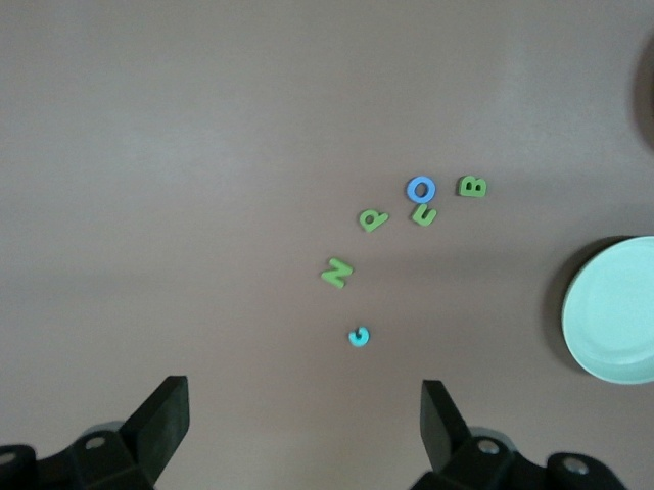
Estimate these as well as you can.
- the depth at the spot at pixel (x=389, y=435) (inches)? Number only.
= 22.3
- the depth at the spot at pixel (x=148, y=129) (inches)? Number only.
= 18.7
- the depth at the spot at pixel (x=108, y=276) (inches)? Number only.
= 20.3
- the depth at the spot at pixel (x=239, y=475) (inches)? Number only.
= 22.8
- the depth at the spot at pixel (x=78, y=50) (inches)? Number only.
= 18.1
- the depth at the spot at pixel (x=271, y=448) (inches)? Number only.
= 22.4
- Find the depth of the spot at pixel (x=294, y=443). Give it in inches. Number only.
= 22.4
